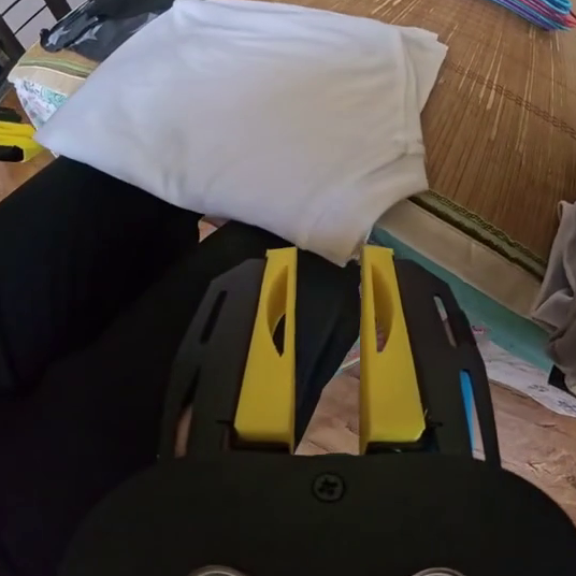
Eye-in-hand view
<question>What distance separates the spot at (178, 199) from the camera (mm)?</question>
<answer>214</answer>
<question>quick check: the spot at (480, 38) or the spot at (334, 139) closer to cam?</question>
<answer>spot at (334, 139)</answer>
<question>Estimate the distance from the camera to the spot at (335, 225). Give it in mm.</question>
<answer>189</answer>
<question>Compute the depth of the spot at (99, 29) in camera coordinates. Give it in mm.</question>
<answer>353</answer>
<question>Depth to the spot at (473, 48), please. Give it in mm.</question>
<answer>240</answer>
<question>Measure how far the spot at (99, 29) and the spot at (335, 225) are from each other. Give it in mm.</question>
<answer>578</answer>
